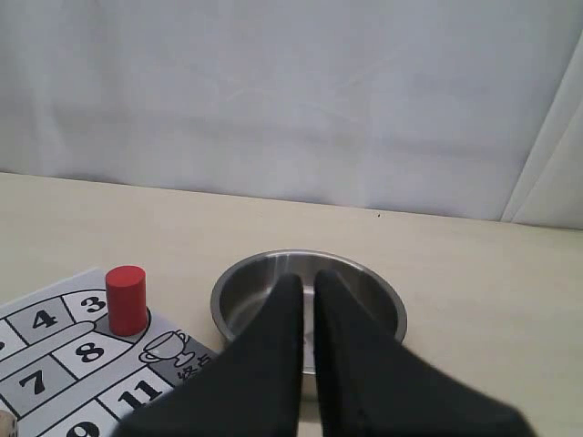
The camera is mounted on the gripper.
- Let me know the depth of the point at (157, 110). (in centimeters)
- Close to 67.2 centimeters.
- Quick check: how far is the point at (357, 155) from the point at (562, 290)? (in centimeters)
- approx 32.1 centimeters
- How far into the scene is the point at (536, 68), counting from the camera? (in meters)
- About 0.625 meters from the camera.
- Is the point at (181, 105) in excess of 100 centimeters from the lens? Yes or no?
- no
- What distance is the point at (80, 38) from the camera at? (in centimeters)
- That's 63.4 centimeters.
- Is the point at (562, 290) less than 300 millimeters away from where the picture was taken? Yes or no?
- no
